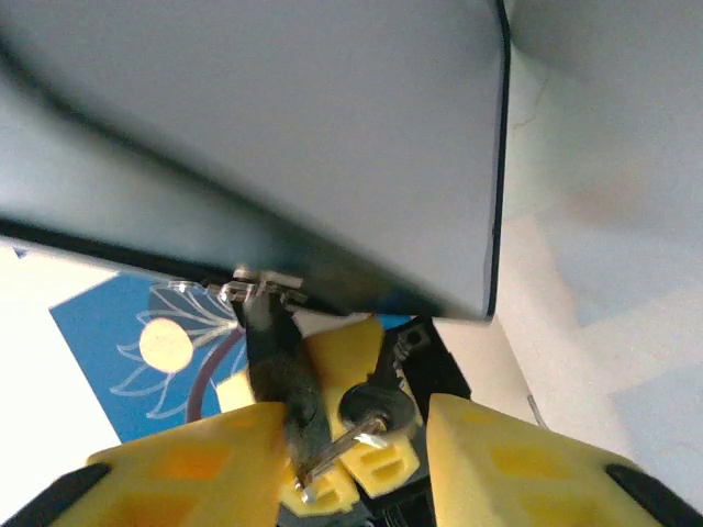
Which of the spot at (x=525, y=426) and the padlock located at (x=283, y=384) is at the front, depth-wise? The spot at (x=525, y=426)
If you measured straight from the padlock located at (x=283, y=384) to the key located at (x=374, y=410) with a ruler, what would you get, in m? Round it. Around 0.03 m
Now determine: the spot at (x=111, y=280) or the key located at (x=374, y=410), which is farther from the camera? The spot at (x=111, y=280)
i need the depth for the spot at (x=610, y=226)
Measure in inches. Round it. Around 7 in
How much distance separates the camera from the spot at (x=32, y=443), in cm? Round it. Around 86 cm
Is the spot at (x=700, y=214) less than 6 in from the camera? Yes
